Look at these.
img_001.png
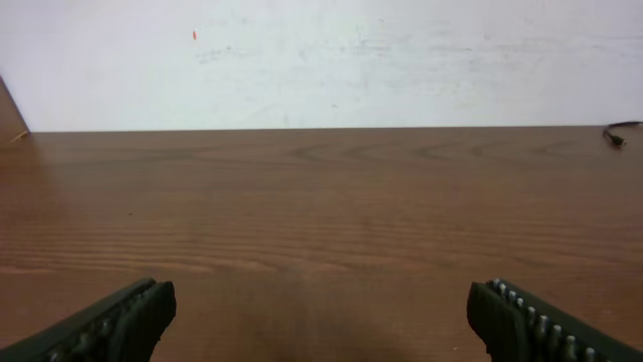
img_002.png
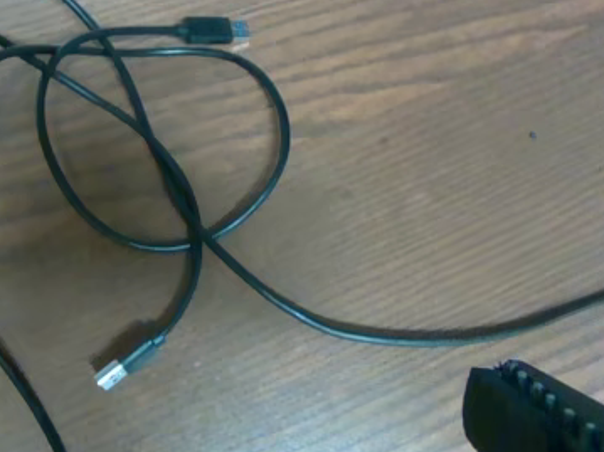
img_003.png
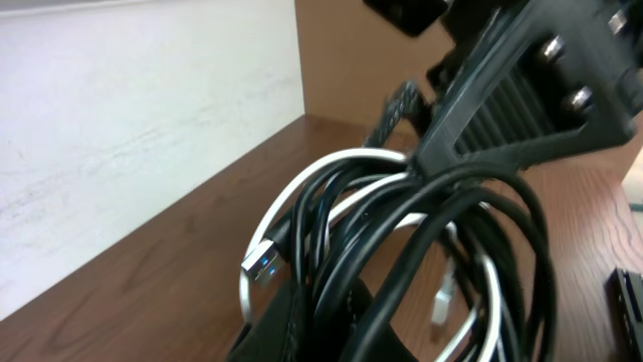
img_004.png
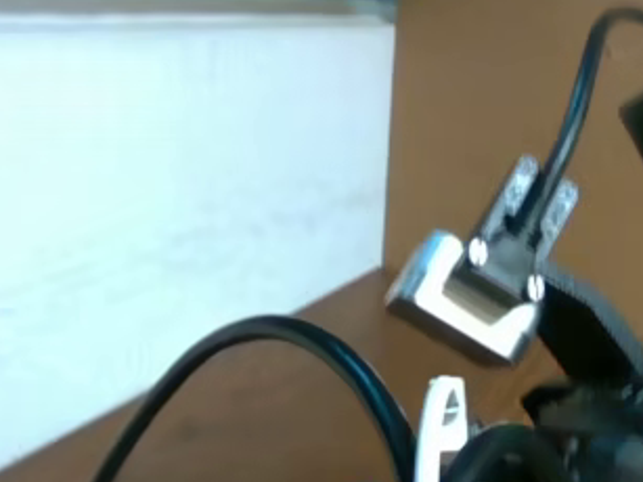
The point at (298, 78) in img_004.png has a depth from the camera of 0.796 m.
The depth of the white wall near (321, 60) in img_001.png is 0.556 m.
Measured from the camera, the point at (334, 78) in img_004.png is 0.850 m away.
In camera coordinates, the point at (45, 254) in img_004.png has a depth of 0.599 m.
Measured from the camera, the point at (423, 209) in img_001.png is 0.404 m away.
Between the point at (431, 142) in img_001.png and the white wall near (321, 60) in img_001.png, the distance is 0.234 m.
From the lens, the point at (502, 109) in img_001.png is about 0.601 m away.
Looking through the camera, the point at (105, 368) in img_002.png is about 0.245 m away.
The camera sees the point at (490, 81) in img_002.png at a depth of 0.336 m.
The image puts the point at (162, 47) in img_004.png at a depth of 0.641 m.
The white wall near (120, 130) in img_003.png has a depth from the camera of 0.528 m.
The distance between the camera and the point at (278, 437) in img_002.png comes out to 0.253 m.
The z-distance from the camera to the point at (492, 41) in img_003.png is 0.115 m.
